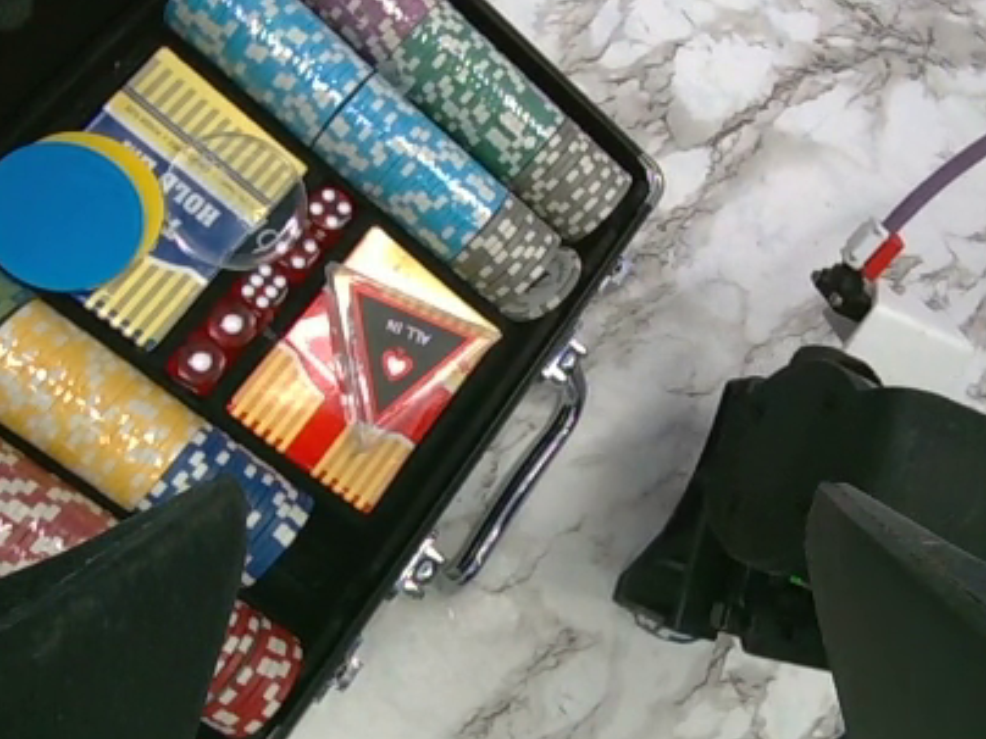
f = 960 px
In the photo, the blue disc at 64,210 is found to the left of the gripper.
The off-center distance of the chip rows at 389,59 from the gripper centerline is 2.4 in to the left.
To be level with the chip rows at 389,59, the gripper must still advance 9.9 in.
Counting only the direction the gripper points, the blue disc at 64,210 is ahead of the jaw tips by 6.5 in.
